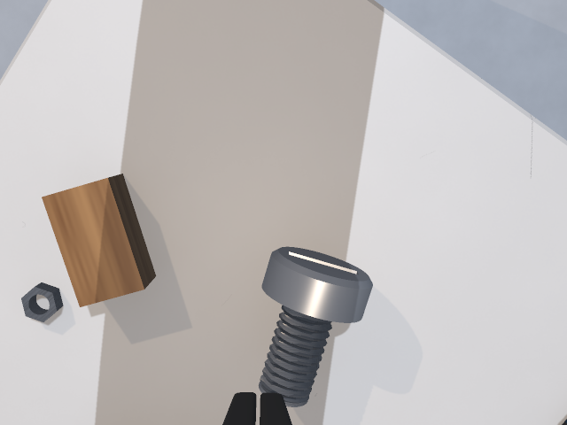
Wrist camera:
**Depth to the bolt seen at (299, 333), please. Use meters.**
Approx. 0.199 m

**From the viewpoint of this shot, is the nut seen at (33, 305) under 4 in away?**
No

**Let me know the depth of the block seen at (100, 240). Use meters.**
Approx. 0.203 m

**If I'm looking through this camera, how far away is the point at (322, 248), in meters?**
Approx. 0.223 m

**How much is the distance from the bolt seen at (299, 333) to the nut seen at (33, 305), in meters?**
Approx. 0.108 m

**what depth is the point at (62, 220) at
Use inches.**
Approx. 7.9 in

